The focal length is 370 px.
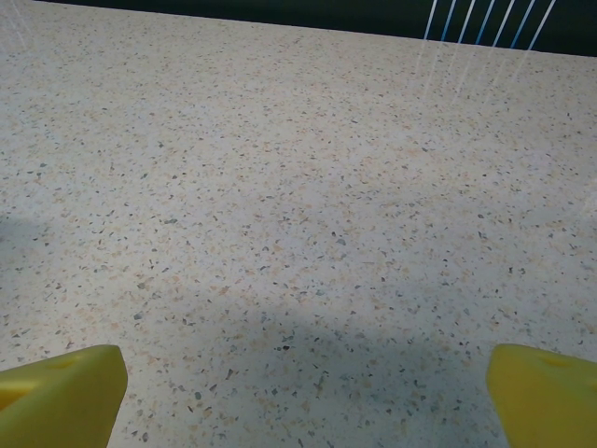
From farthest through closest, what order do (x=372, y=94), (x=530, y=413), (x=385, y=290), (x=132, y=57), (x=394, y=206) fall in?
(x=132, y=57)
(x=372, y=94)
(x=394, y=206)
(x=385, y=290)
(x=530, y=413)

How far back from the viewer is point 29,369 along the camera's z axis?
3.04 inches

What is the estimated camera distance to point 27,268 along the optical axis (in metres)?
0.194

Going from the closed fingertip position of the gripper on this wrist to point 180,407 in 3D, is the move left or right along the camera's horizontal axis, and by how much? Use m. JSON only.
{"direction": "left", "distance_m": 0.052}

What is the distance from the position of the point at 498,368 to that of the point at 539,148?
0.241 metres

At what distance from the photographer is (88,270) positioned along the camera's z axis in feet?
0.638

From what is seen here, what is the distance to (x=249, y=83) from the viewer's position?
317 mm

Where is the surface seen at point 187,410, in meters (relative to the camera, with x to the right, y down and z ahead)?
(-0.047, 0.077, 0.153)

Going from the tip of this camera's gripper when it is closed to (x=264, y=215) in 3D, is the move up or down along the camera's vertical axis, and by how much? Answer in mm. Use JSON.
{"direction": "up", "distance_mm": 42}

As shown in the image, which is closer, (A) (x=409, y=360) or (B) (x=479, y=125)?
(A) (x=409, y=360)

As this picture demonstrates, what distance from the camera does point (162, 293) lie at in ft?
0.614

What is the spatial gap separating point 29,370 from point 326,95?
0.283 meters

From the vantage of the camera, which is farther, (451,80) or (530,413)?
(451,80)

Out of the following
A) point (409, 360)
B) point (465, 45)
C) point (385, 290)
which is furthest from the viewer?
point (465, 45)

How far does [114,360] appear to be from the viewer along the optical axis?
9.0cm

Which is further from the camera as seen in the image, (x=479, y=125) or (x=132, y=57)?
(x=132, y=57)

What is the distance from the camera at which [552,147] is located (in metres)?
0.272

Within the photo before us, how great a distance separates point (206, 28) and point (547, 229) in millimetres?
367

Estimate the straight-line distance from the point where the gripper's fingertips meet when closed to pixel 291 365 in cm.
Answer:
7.8

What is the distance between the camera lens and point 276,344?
0.562 feet

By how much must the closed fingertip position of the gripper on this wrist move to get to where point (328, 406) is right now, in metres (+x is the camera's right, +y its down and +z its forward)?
(0.011, 0.042, 0.062)

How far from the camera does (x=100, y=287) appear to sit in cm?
18.8

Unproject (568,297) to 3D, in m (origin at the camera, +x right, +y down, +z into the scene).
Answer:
(0.142, 0.037, 0.191)

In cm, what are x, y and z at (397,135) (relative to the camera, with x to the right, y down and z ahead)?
(7.4, -7.0, 27.6)

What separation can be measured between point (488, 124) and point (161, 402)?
294 mm

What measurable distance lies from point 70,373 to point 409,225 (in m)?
0.187

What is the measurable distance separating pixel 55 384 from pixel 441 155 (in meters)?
0.257
